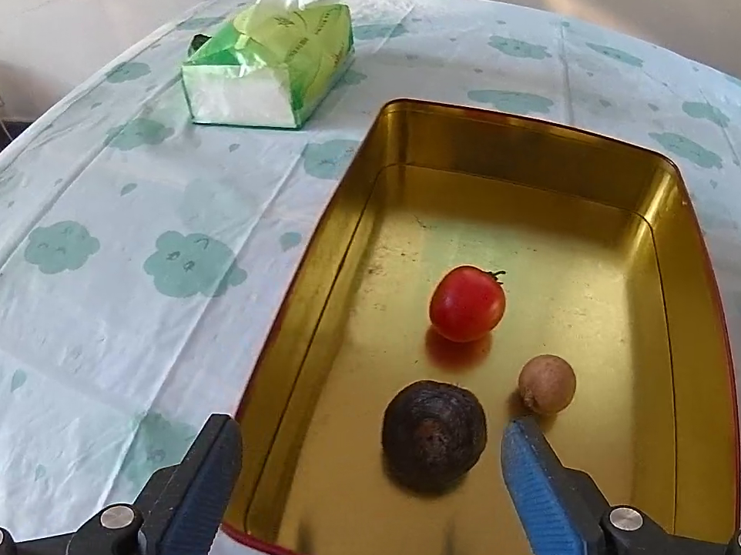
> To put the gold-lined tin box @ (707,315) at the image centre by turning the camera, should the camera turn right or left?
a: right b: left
a: right
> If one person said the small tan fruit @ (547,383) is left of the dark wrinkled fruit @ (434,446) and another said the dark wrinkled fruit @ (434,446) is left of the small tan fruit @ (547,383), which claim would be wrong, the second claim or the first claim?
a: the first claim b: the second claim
a: the first claim
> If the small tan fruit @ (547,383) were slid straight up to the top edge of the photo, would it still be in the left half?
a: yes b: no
b: no
